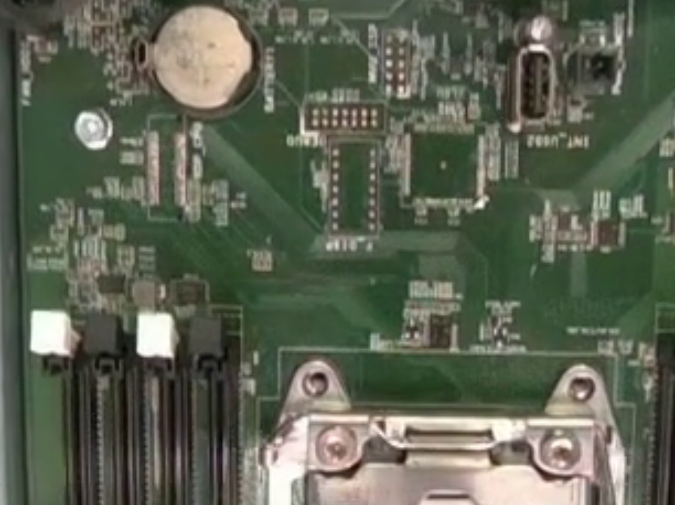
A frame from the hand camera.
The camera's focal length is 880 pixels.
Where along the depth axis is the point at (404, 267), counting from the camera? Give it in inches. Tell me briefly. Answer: Around 7.3 inches.
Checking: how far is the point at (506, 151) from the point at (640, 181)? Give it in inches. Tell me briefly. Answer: Roughly 1.1 inches in a straight line.
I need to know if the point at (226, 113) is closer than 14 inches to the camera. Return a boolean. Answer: true
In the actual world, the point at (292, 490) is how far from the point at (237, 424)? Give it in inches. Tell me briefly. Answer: Straight line: 0.7 inches.
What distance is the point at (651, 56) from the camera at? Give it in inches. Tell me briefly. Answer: 7.0 inches from the camera.
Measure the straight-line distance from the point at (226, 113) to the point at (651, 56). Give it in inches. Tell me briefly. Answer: roughly 3.5 inches
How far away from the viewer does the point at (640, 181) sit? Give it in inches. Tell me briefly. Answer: I'd say 7.0 inches.
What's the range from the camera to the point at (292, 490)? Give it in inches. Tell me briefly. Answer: The depth is 7.4 inches.
